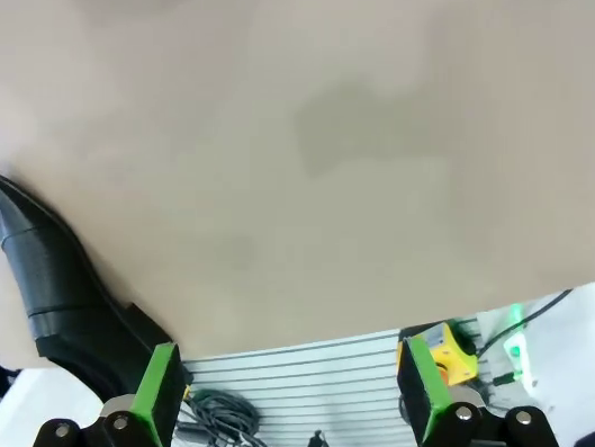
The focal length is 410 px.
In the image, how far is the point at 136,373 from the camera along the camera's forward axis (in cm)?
34.5

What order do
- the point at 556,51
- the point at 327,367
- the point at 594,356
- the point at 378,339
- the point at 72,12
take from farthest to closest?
the point at 327,367 → the point at 378,339 → the point at 594,356 → the point at 72,12 → the point at 556,51

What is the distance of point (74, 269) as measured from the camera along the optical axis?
1.077ft

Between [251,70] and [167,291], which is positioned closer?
[251,70]

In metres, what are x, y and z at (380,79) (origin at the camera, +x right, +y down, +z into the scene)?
(0.046, -0.079, 0.211)

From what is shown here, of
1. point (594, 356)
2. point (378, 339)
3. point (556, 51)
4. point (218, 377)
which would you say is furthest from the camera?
point (218, 377)

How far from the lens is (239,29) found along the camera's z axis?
8.31 inches

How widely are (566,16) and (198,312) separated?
14.28 inches

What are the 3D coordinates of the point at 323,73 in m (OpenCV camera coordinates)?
(0.015, -0.083, 0.216)

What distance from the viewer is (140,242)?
32.8 cm

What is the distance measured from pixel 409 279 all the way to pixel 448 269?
0.03m

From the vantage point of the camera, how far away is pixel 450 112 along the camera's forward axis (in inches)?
8.32

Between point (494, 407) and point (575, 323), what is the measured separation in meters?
0.24

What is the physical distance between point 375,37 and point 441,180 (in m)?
0.09

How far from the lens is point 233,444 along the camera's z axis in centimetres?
75.3

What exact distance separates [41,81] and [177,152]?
129 millimetres

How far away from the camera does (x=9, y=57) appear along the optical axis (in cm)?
24.9

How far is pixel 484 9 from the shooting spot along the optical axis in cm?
17.4

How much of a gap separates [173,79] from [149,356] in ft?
0.85

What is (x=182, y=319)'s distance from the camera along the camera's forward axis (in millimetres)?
377

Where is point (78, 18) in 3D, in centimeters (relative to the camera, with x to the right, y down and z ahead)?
(-14.6, -13.9, 22.2)

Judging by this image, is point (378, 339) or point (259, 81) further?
point (378, 339)

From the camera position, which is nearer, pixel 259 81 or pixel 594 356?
pixel 259 81
